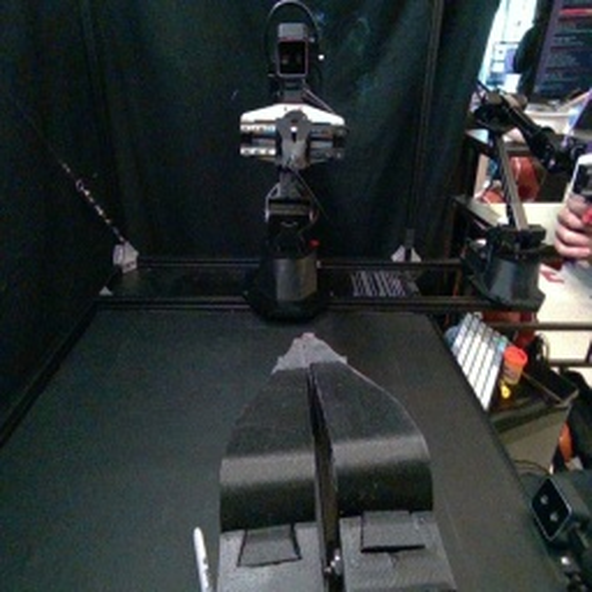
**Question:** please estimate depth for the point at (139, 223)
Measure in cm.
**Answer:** 104 centimetres.

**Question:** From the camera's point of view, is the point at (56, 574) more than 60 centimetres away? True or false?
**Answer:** False.

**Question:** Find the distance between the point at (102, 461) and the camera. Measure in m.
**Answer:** 0.51 metres.

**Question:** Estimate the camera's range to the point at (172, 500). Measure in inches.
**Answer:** 18 inches.

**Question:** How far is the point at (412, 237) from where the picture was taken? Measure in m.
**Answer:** 1.02 metres.

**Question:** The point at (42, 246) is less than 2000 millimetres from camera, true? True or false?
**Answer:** True.

